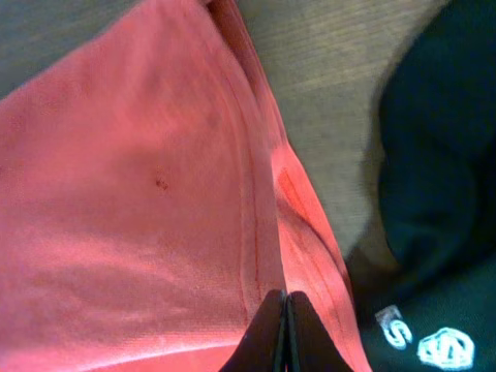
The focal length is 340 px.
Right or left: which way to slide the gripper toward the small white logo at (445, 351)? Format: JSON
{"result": "right"}

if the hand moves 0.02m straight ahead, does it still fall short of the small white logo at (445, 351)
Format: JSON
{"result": true}

